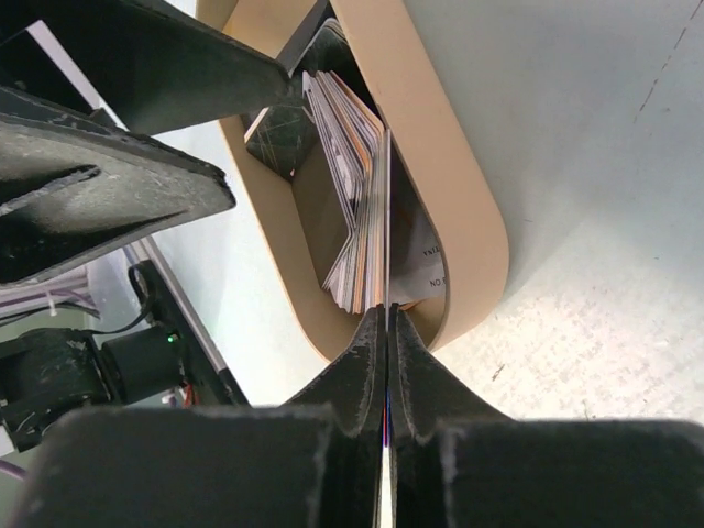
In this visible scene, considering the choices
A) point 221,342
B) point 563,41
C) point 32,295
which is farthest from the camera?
point 32,295

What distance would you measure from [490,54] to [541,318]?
98 mm

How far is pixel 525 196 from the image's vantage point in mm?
166

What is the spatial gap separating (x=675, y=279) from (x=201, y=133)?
31.5 cm

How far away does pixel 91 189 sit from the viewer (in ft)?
0.467

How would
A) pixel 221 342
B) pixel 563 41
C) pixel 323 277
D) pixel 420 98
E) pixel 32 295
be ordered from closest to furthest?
pixel 563 41, pixel 420 98, pixel 323 277, pixel 221 342, pixel 32 295

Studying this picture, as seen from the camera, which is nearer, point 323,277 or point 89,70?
point 89,70

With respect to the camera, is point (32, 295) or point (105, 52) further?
point (32, 295)

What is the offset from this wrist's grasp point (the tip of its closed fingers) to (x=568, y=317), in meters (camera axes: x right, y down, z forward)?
(0.066, 0.002, 0.015)

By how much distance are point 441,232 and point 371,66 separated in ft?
0.195

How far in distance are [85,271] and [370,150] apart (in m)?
0.743

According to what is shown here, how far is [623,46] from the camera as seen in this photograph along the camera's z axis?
131mm

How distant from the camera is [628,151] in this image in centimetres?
13.6

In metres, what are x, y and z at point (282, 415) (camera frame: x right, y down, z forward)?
(-0.005, 0.011, 0.034)

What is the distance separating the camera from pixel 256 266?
0.335m

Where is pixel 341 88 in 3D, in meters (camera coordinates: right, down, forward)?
(-0.003, -0.059, 0.161)

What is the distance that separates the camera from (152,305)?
487 millimetres

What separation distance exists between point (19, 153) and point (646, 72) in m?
0.176

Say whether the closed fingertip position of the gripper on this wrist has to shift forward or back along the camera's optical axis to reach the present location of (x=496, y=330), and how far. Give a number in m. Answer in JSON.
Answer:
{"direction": "forward", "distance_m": 0.041}

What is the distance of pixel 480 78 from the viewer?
170 millimetres

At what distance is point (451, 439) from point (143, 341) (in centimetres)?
46.7

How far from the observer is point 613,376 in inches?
6.11

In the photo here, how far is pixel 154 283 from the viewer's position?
48.2 centimetres

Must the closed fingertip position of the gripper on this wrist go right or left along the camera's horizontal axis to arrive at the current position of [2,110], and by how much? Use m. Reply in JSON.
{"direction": "left", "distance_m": 0.097}

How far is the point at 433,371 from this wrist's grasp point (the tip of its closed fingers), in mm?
58

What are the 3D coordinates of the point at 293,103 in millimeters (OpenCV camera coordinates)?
(-24, -66, 198)

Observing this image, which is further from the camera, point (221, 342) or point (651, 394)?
point (221, 342)
